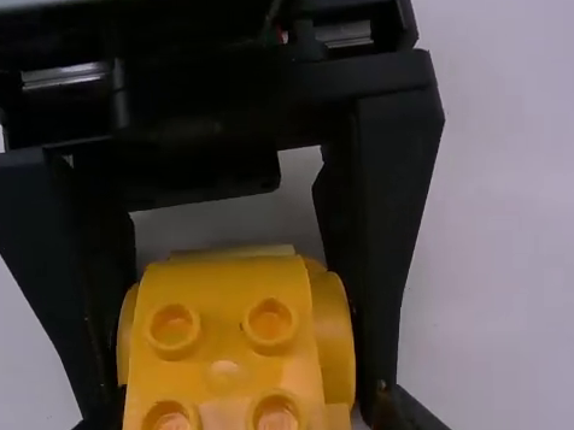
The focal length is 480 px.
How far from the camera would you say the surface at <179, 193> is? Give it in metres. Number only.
0.130
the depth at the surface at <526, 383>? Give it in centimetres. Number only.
13.3
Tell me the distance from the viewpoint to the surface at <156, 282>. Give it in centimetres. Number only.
9.0
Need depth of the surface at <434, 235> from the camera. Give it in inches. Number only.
6.5
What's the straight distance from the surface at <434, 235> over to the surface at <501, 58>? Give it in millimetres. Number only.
115
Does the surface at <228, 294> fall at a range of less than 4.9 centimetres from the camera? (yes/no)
No
